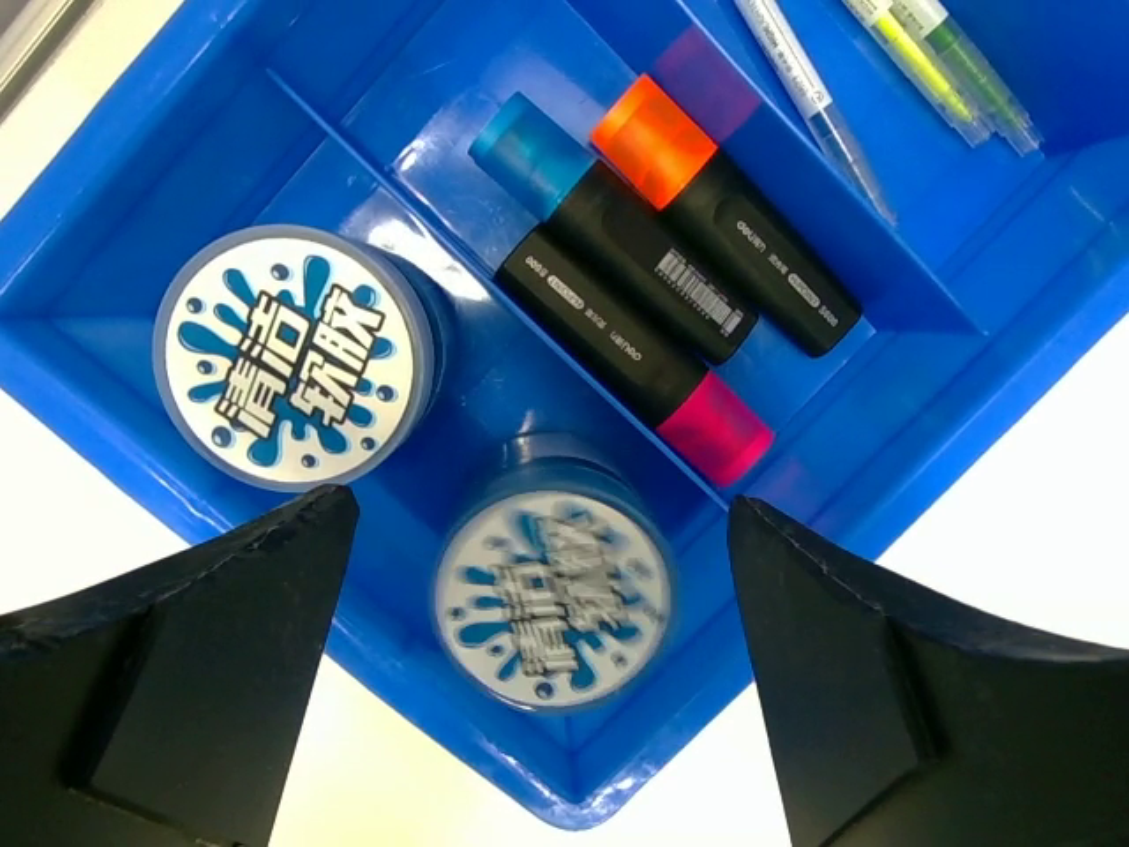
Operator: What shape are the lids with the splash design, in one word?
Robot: Round
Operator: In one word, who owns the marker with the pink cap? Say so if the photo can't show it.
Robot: Unknown
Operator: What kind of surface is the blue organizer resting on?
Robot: It is resting on a plain white or pale surface.
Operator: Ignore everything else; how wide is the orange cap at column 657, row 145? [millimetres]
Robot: 33 mm.
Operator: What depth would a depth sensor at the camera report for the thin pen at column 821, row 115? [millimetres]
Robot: 223 mm.
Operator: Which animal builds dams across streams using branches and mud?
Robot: The beaver
